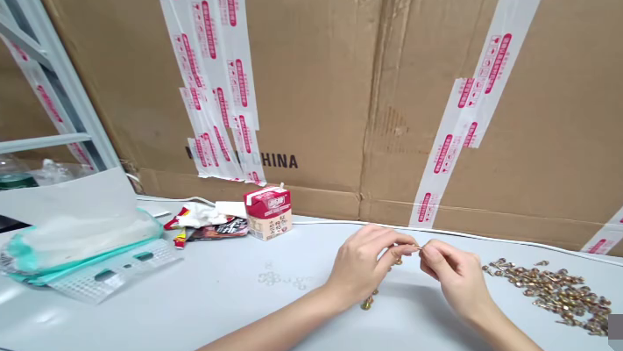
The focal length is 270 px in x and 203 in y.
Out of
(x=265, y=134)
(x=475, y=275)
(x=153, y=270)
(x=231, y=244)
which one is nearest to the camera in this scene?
(x=475, y=275)

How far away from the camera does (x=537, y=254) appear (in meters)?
0.395

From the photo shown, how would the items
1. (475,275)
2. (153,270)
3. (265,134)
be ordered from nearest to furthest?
1. (475,275)
2. (153,270)
3. (265,134)

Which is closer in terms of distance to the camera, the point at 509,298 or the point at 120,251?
the point at 509,298

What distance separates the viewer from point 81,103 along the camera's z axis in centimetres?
58.2

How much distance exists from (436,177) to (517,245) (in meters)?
0.221

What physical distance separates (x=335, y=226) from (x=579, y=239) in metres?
0.450

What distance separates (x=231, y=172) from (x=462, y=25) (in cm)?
46.7

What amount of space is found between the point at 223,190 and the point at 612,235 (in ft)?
2.438

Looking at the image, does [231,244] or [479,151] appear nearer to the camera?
[479,151]

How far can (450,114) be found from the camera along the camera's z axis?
0.403m

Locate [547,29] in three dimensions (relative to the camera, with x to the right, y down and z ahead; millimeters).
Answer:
(280, -225, 330)

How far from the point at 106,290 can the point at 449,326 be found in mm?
411

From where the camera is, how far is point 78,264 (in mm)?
364

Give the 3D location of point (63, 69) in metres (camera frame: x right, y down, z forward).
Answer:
(-0.392, -0.215, 0.556)

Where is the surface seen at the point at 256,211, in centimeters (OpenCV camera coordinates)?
(-8.4, 7.7, 44.3)

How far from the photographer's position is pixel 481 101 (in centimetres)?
38.3

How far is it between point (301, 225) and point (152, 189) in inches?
14.58

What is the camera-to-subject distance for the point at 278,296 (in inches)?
13.17

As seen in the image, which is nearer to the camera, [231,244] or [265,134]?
[231,244]

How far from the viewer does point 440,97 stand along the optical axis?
0.399m

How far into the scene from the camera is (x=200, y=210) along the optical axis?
490mm

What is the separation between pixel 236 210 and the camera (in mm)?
543
